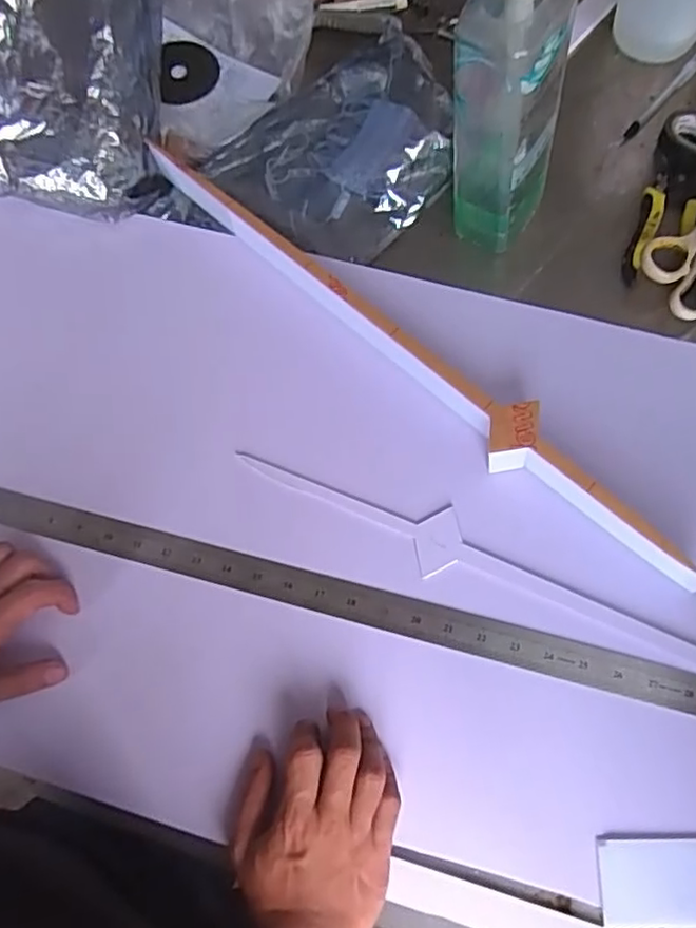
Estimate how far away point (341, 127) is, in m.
0.604
